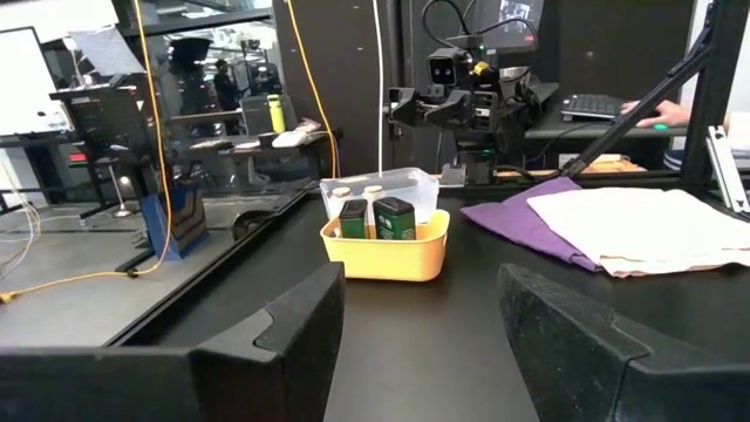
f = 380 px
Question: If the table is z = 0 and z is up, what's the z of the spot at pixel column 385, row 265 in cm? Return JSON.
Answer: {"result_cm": 2.4}

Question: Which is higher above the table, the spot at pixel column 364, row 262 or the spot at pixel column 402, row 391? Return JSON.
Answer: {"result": "spot at pixel column 364, row 262"}

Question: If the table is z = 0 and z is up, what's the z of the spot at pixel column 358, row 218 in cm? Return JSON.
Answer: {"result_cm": 7.3}

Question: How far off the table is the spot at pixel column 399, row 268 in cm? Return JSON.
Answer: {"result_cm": 2.0}

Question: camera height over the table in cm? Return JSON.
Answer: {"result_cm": 24.2}

